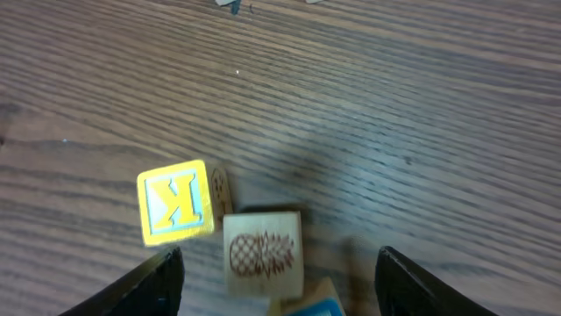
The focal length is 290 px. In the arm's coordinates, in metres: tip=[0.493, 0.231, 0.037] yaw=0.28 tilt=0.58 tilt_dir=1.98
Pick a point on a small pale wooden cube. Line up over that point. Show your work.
Small pale wooden cube: at (264, 258)
Spot straight below the gripper: (279, 255)
Offset right in the image ~ -0.006 m
Offset up in the image ~ 0.000 m
Image right, in the arm's axes = (cos(yaw), sin(yaw)) = (cos(0.28), sin(0.28)) = (0.961, 0.276)
Image up, in the arm's axes = (-sin(yaw), cos(yaw)) = (-0.276, 0.961)
Move = offset right * image right + offset up * image up = -0.006 * (0.961, 0.276) + 0.000 * (-0.276, 0.961) = (-0.006, -0.002) m
New position = tip + move = (0.493, 0.231) + (-0.006, -0.002) = (0.487, 0.229) m
Distance to move = sqrt((-0.006)**2 + (-0.002)**2) = 0.006 m
Lined up before the move (within 0.02 m)? 0.006 < 0.02, so yes
